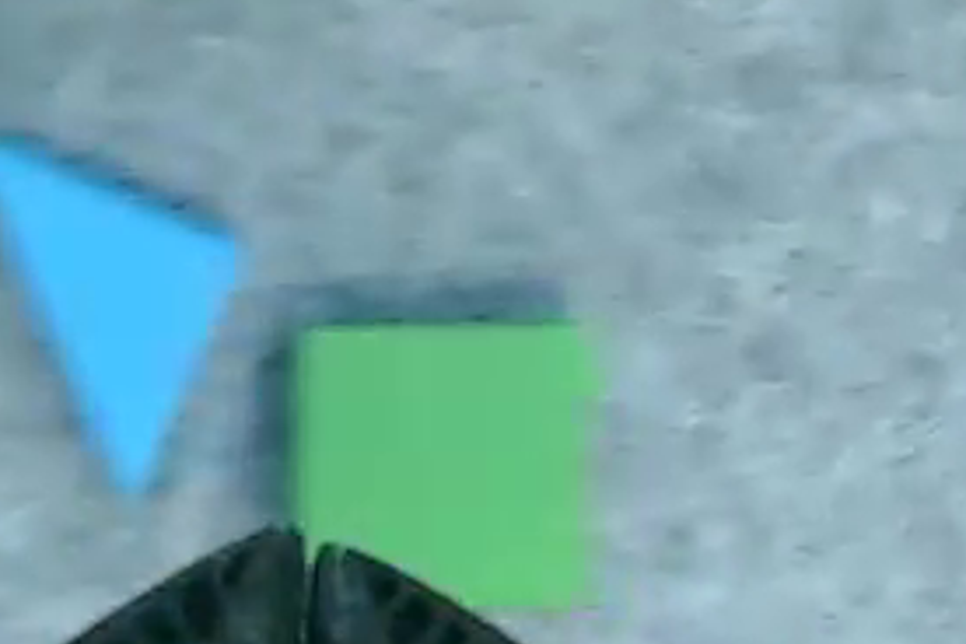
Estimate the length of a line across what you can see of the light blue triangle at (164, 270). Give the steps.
True size: about 2.6 cm
Endpoints: (42, 327), (233, 239)
Size in the image = sqrt((233 - 42)^2 + (327 - 239)^2) = 210 px
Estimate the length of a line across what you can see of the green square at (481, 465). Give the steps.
True size: about 3.6 cm
Endpoints: (295, 465), (582, 465)
Size in the image = 582 - 295 = 287 px
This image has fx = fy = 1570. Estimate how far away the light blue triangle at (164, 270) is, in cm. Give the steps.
Distance from the camera = focal length * true size / size in the image = 1570 * 2.6 / 210 = 19.4 cm
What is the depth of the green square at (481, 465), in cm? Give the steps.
Distance from the camera = focal length * true size / size in the image = 1570 * 3.6 / 287 = 19.7 cm
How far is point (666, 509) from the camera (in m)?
0.21
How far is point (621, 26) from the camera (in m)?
0.20
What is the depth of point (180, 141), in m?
0.20
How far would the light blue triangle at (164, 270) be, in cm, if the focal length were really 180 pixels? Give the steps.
Distance from the camera = focal length * true size / size in the image = 180 * 2.6 / 210 = 2.2 cm
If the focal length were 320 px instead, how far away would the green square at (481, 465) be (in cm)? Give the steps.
Distance from the camera = focal length * true size / size in the image = 320 * 3.6 / 287 = 4.0 cm
